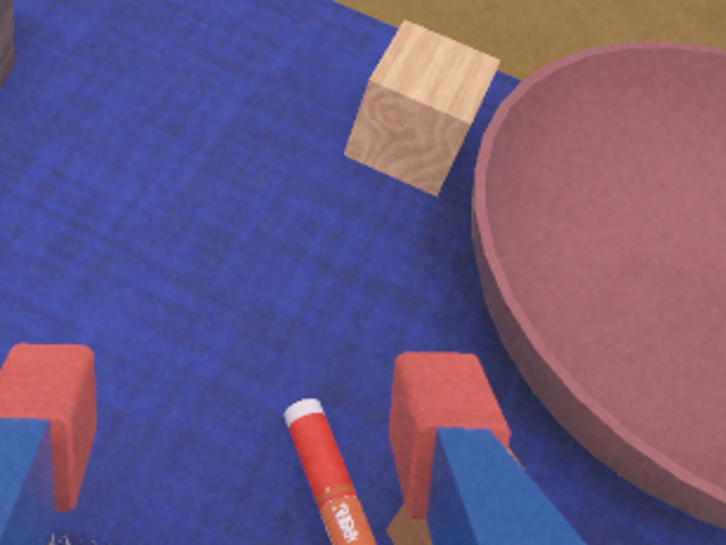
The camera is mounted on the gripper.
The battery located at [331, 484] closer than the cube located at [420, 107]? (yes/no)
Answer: Yes.
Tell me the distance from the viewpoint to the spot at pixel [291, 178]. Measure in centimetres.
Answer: 33 centimetres.
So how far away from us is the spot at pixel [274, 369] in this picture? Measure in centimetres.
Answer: 29 centimetres.
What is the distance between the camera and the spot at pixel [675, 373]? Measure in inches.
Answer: 13 inches.
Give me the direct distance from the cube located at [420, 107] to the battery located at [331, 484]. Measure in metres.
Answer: 0.12 metres.
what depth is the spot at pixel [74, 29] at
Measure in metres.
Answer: 0.35 metres.
